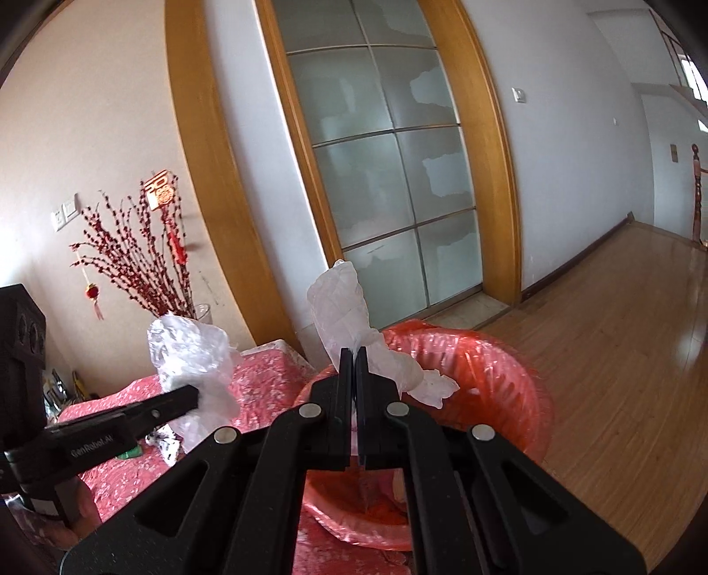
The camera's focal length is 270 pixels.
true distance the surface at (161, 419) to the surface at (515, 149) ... 1587 mm
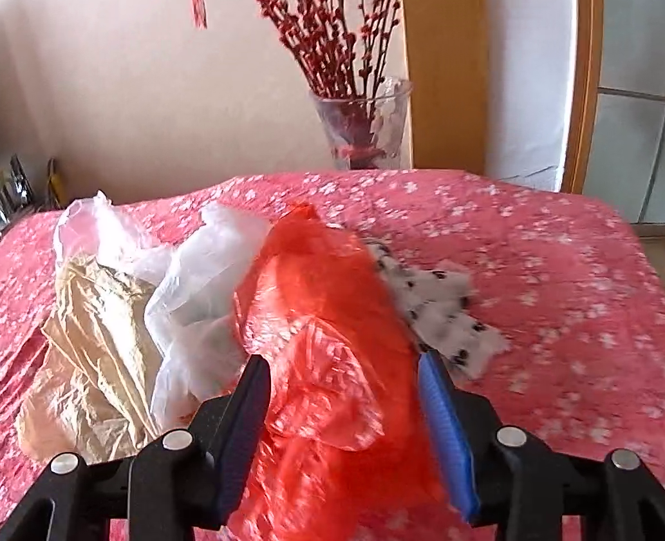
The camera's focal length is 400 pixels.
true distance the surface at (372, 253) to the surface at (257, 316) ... 70 mm
